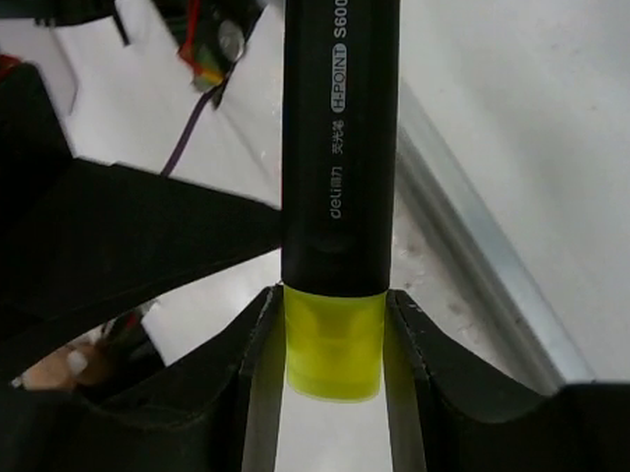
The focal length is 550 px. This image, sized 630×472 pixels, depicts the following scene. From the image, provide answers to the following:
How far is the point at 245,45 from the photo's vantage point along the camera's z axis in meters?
0.408

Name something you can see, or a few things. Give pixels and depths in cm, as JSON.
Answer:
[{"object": "black highlighter", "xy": [340, 124], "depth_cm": 11.6}]

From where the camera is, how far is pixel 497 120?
10.67 inches

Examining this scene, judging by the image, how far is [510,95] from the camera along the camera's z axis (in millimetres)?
261

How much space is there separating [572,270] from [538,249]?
19 millimetres

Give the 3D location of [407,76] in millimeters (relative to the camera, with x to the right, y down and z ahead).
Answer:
(52, -90, 305)

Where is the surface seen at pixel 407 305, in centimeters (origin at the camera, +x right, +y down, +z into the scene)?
(2.1, 1.5, 12.4)

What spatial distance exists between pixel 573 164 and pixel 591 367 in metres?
0.109

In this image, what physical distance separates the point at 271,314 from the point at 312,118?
0.043m

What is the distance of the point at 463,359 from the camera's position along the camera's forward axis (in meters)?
0.091

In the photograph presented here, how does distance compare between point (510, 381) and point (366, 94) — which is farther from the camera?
point (366, 94)

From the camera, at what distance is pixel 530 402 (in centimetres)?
6.6

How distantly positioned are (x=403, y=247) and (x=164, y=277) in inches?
8.98

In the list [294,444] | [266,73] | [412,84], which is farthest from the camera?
[294,444]

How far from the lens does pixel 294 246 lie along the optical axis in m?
0.128

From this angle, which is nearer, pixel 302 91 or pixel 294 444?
pixel 302 91

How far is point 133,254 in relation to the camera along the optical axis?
157 millimetres

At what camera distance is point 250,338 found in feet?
0.339
